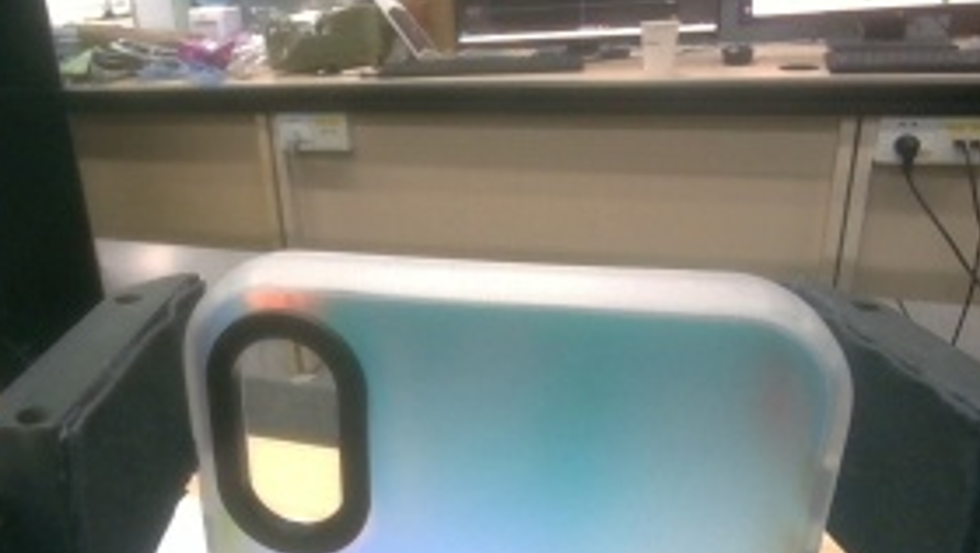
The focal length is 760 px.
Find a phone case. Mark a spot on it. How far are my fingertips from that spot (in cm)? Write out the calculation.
Where the fingertips would meet: pixel (473, 325), depth ≈ 11.2 cm
Phone case: pixel (596, 414), depth ≈ 7.2 cm
Ahead = object depth - fingertip depth = 7.2 - 11.2 = -4.0 cm
Right of the fingertips ≈ 0.9 cm
Down from the fingertips ≈ 0.6 cm
Total distance = √(ahead² + right² + down²) = √((-4.0)² + 0.9² + 0.6²) = 4.1 cm
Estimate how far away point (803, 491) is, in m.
0.074
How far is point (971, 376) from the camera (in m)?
0.075
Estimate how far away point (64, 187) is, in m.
1.397
